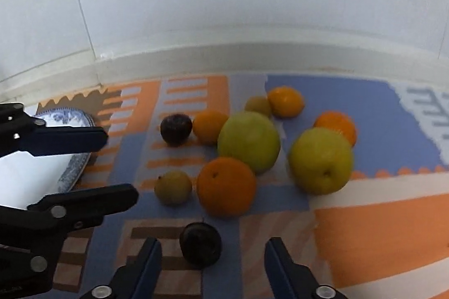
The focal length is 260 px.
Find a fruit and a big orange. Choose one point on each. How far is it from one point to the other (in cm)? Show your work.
Fruit: pixel (249, 137), depth ~ 18.2 cm
Big orange: pixel (226, 186), depth ~ 16.1 cm
Offset in the image plane ~ 3.8 cm
Depth offset = 18.2 - 16.1 = 2.1 cm
Total distance = sqrt(offset in the image plane**2 + depth offset**2) = sqrt(3.8**2 + 2.1**2) = 4.3 cm
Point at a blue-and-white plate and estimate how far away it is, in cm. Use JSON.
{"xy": [17, 180], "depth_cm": 22.4}
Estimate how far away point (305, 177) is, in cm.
17.0
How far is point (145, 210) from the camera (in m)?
0.19
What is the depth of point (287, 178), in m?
0.20
